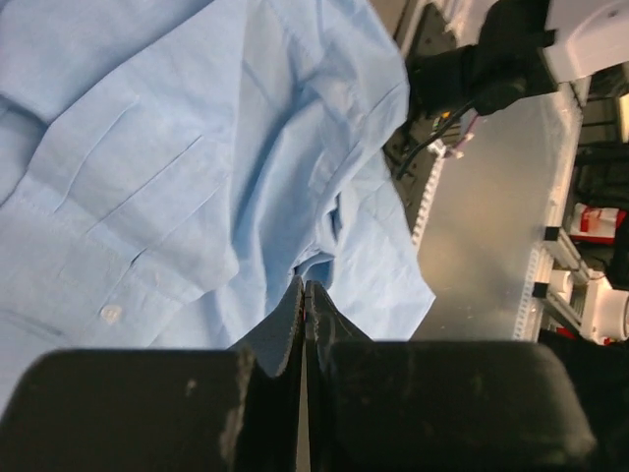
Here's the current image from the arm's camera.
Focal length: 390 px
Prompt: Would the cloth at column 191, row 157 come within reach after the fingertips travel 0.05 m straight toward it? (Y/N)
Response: N

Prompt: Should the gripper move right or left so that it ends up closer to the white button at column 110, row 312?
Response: Left

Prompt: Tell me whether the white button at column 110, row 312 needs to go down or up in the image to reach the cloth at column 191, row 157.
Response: Up

